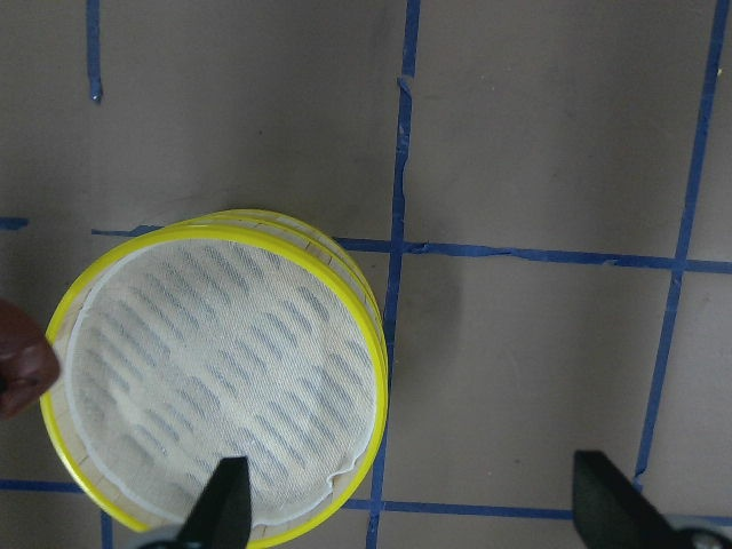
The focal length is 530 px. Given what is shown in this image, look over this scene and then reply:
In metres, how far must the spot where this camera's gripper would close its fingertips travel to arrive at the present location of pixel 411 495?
0.35

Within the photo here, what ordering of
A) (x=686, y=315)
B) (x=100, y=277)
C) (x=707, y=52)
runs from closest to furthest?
(x=100, y=277), (x=707, y=52), (x=686, y=315)

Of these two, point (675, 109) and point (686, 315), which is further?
point (686, 315)

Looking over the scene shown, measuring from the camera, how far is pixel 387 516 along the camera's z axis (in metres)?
0.49

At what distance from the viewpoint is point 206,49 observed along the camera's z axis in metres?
0.41

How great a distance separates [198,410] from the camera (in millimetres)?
373

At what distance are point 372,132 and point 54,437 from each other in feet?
1.01

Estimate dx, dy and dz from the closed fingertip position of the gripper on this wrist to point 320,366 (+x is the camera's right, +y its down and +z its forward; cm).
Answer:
(-4.5, 0.6, 20.6)

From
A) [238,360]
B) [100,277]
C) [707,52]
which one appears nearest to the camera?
[100,277]

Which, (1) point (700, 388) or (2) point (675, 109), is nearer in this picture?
(2) point (675, 109)

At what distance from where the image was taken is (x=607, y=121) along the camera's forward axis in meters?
0.42

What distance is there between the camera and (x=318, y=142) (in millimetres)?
422

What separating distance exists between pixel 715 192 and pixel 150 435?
474 millimetres

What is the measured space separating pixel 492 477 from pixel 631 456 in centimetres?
12.6

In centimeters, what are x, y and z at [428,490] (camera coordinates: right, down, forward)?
(5.4, 19.5, 48.2)

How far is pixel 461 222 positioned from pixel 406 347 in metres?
0.12

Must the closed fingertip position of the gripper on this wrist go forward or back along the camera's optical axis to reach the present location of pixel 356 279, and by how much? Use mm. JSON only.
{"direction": "forward", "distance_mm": 211}

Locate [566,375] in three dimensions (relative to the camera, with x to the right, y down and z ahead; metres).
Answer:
(0.172, 0.088, 0.460)

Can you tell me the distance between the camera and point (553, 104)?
1.367 ft

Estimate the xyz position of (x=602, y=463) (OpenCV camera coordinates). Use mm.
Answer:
(60, 48, 136)

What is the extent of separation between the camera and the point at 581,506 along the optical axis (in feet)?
0.46

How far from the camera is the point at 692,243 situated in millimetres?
438

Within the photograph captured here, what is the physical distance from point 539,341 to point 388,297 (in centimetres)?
13.5

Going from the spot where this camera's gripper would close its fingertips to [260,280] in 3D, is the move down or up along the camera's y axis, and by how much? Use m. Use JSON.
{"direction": "up", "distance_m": 0.053}

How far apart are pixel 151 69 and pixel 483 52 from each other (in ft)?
0.84

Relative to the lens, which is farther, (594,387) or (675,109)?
(594,387)

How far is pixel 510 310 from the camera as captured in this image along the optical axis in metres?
0.45
